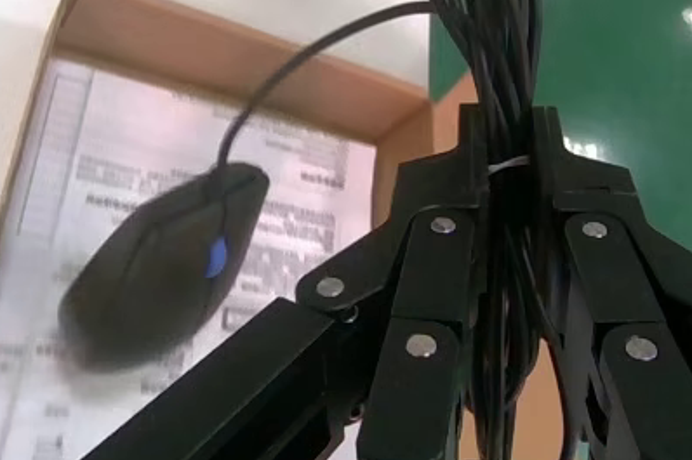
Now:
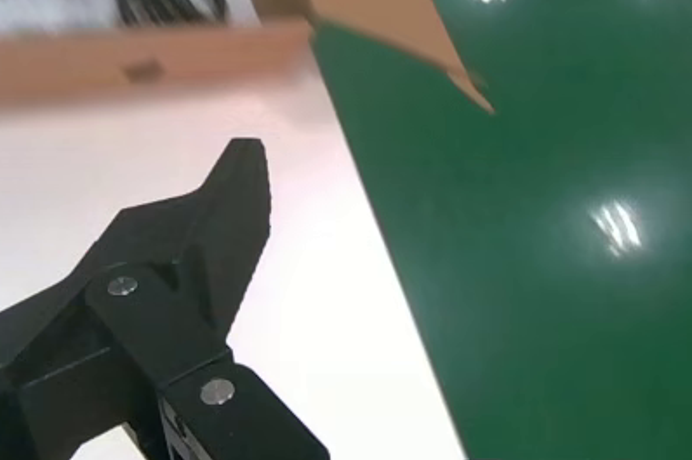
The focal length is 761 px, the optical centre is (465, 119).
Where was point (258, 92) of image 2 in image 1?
out of view
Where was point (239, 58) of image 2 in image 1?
out of view
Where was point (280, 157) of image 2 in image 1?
out of view
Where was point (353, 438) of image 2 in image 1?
out of view
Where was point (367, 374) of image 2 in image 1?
out of view
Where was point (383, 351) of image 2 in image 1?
out of view
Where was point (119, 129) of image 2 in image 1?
out of view
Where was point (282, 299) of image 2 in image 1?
out of view
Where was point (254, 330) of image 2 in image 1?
out of view
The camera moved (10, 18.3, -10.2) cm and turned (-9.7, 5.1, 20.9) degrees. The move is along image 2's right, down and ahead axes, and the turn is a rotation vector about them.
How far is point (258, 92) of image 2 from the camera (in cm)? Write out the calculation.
Same point in image 1: out of view, so can't triangulate
Depth by eye ≈ 43.9 cm
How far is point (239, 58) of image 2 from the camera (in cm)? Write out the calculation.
Same point in image 1: out of view, so can't triangulate
Depth by eye ≈ 41.7 cm
